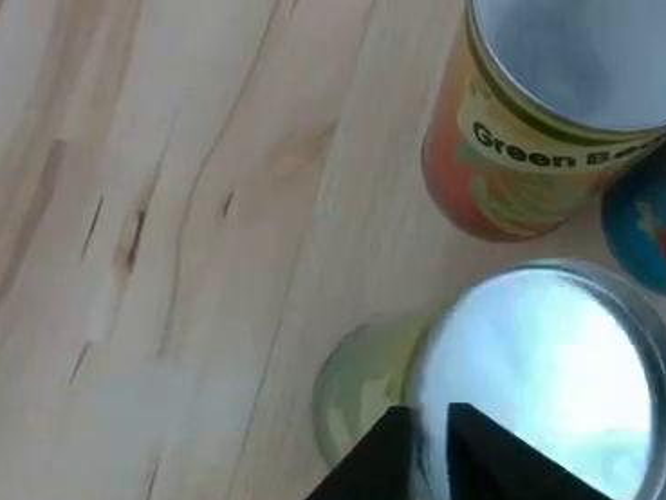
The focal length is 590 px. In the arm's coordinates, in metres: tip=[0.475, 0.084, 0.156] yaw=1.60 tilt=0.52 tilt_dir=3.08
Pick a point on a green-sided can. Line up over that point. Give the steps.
Green-sided can: at (551, 387)
Going straight down, the gripper lands at: (382, 430)
Gap right in the picture ≈ 0.025 m
Gap up in the picture ≈ 0.009 m
Picture right, in the arm's axes = (cos(yaw), sin(yaw)) = (cos(1.60), sin(1.60)) = (-0.029, 1.000)
Picture up, in the arm's axes = (-sin(yaw), cos(yaw)) = (-1.000, -0.029)
Move = gap right × picture right + gap up × picture up = 0.025 × (-0.029, 1.000) + 0.009 × (-1.000, -0.029) = (-0.010, 0.025) m
Goal = tip + move = (0.475, 0.084) + (-0.010, 0.025) = (0.465, 0.109) m
Distance to move = √((-0.010)² + 0.025²) = 0.027 m
Lined up before moving (within 0.02 m)? 0.027 ≥ 0.02, so no
